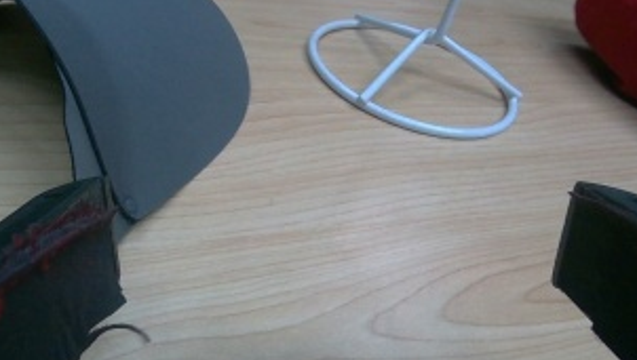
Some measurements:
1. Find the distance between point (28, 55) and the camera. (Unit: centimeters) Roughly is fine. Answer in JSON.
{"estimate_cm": 22}
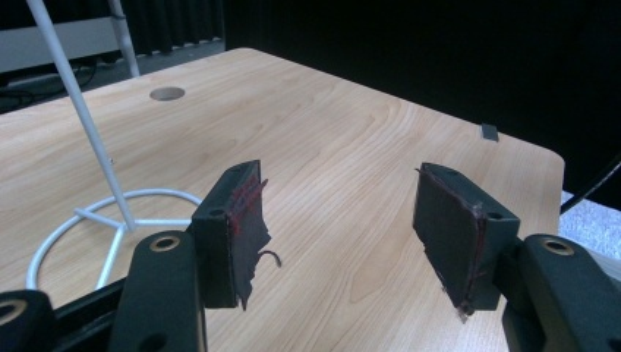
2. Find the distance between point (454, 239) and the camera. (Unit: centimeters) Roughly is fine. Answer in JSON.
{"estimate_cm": 8}
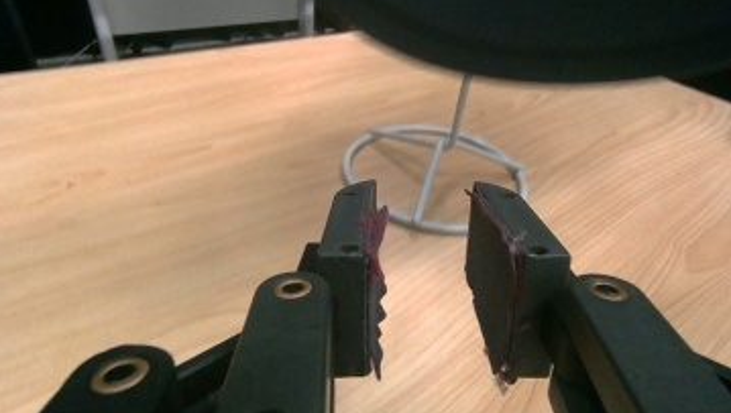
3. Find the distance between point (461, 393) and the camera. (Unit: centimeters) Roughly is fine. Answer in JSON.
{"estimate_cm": 19}
